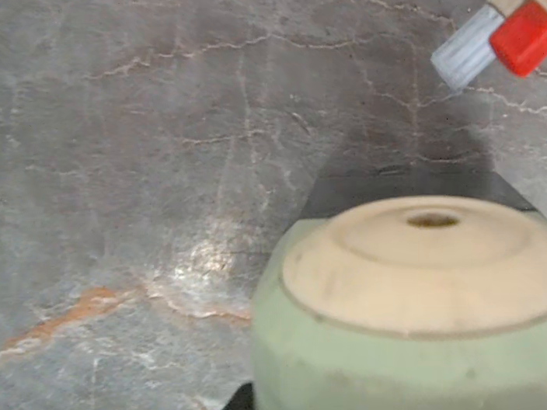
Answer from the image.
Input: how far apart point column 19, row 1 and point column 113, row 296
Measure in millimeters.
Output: 76 millimeters
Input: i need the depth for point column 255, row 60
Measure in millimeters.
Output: 143 millimeters
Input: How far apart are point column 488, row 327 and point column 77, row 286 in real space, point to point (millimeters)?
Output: 127 millimeters
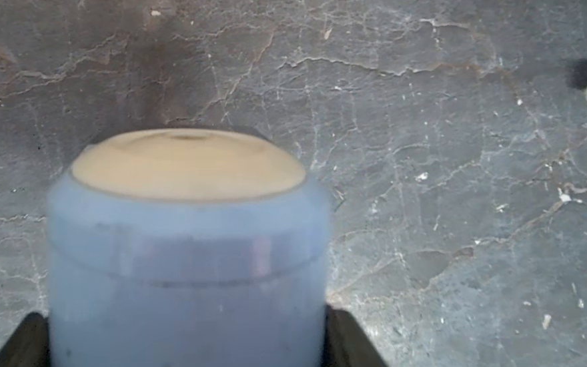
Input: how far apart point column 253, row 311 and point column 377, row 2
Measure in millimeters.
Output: 167 millimeters
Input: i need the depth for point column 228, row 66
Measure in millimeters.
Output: 189 millimeters
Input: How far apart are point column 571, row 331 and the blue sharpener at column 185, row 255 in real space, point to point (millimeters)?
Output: 245 millimeters
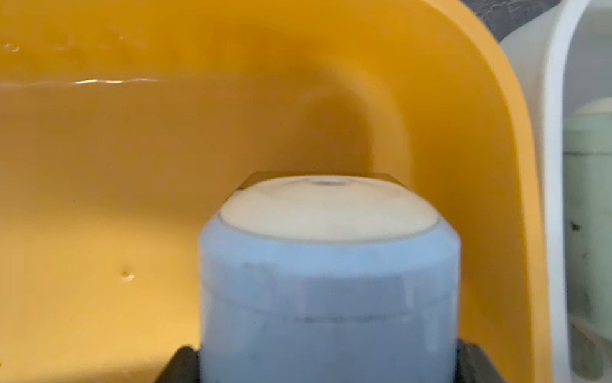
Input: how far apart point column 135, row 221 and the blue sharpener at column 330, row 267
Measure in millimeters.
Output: 108 millimeters
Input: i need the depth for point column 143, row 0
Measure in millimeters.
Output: 109 millimeters
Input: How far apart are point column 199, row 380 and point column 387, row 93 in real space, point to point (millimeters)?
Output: 118 millimeters
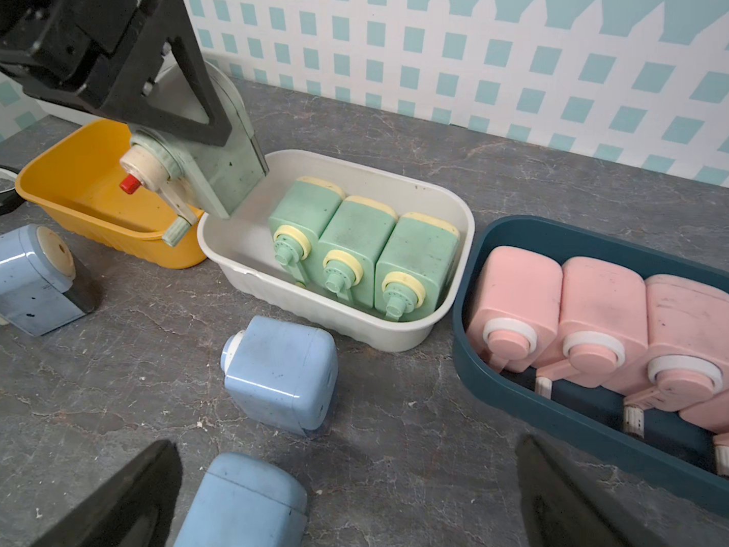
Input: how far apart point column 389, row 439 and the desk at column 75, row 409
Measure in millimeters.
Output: 269 millimeters
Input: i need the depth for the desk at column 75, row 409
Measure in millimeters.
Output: 279 millimeters
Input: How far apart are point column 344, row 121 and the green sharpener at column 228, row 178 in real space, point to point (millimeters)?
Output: 348 millimeters
